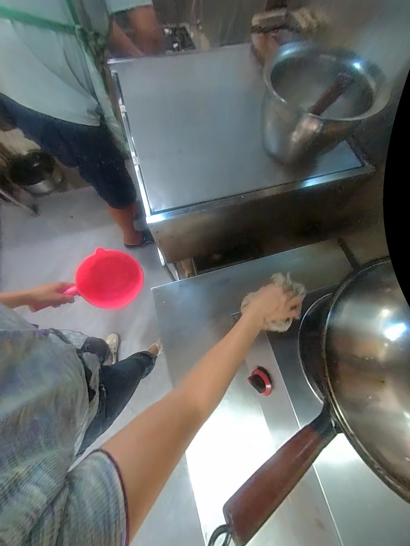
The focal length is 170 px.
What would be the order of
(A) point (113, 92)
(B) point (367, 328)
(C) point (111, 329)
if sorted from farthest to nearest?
1. (C) point (111, 329)
2. (A) point (113, 92)
3. (B) point (367, 328)

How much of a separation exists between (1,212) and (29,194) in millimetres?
242

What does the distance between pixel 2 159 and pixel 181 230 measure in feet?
6.060

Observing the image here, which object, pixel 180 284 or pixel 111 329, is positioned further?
pixel 111 329

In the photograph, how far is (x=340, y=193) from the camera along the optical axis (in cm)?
51.7

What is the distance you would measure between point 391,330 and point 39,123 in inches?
45.04

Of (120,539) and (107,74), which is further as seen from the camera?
(107,74)

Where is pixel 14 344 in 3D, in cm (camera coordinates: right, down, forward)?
(-21.1, 7.9, 19.3)

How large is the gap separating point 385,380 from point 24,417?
0.472 meters

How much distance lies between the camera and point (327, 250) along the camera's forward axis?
62.6cm

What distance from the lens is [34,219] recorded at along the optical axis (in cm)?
141.4

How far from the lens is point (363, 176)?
0.482 meters

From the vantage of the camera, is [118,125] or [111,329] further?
[111,329]

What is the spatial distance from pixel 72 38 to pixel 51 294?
74.4 centimetres

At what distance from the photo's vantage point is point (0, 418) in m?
0.140

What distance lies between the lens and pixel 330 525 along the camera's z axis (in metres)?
0.343

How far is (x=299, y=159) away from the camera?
0.454m

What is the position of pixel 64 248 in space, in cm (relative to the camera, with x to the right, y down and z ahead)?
(-117.1, -20.4, 145.4)

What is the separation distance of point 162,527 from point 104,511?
5.226ft

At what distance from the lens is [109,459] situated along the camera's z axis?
0.164m

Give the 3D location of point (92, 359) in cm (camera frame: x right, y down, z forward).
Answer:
(-26.4, 20.4, 41.0)

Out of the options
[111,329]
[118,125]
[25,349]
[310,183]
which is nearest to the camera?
[25,349]

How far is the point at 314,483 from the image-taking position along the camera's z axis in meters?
0.383
